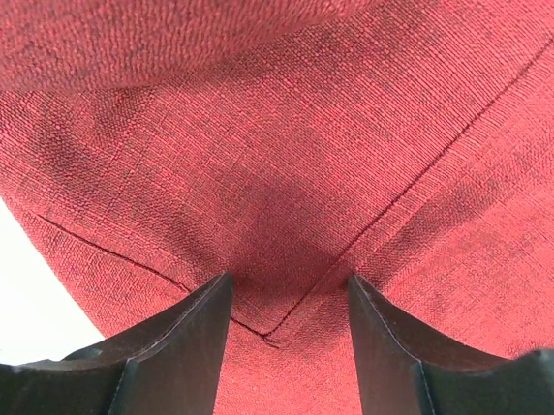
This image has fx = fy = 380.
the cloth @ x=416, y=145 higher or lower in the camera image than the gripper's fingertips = higher
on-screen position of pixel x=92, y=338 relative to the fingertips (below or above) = below
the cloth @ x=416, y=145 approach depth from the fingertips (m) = 0.025
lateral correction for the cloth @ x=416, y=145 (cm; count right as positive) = 4.4
